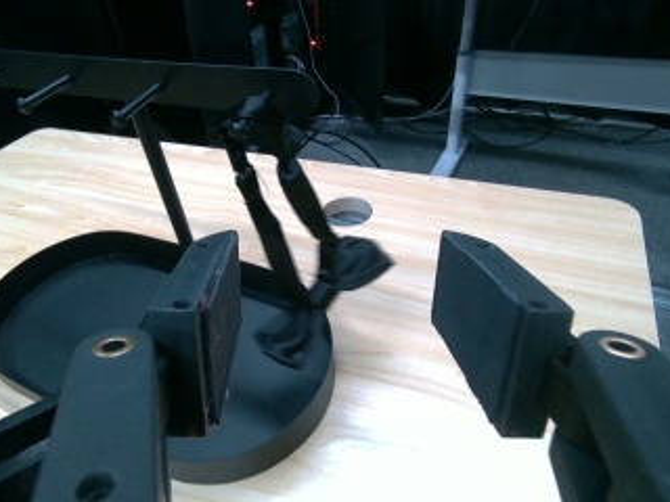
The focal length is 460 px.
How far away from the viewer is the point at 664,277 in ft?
3.969

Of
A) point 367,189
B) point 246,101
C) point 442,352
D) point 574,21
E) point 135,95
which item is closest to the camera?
point 246,101

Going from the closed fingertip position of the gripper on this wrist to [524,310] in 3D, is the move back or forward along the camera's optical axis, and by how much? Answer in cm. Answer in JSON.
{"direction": "back", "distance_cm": 4.0}

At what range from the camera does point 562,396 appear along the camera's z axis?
72mm

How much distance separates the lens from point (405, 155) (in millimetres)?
1757

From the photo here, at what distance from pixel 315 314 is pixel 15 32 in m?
1.464

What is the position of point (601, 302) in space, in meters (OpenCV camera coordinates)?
(0.192, 0.037, 0.344)

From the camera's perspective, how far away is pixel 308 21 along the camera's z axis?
5.963ft

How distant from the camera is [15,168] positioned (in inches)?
22.91

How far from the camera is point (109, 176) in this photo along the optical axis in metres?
0.541

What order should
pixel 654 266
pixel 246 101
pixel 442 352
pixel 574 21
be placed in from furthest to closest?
pixel 574 21
pixel 654 266
pixel 442 352
pixel 246 101

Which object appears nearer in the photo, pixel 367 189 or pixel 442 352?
pixel 442 352

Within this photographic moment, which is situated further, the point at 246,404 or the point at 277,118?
the point at 246,404

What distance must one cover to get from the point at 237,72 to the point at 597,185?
157.9 centimetres

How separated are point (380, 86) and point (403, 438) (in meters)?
1.492

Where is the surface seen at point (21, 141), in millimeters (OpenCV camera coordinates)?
(-473, -166, 648)

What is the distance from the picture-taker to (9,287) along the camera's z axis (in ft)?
1.202

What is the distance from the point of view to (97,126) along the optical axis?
4.975 feet

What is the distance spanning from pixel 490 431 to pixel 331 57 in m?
1.868

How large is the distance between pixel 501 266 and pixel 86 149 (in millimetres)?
655

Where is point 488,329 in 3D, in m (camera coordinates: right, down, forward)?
(0.027, 0.014, 0.082)

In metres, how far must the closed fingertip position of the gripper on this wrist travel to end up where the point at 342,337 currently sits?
0.227

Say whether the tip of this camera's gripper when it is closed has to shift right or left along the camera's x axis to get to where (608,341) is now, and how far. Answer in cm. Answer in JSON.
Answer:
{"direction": "right", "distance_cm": 4.0}

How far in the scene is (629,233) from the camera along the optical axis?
15.72 inches

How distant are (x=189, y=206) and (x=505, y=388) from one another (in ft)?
1.467

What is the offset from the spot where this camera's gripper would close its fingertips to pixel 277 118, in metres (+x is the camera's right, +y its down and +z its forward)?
(-0.029, -0.073, 0.114)

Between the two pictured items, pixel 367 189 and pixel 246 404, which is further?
pixel 367 189
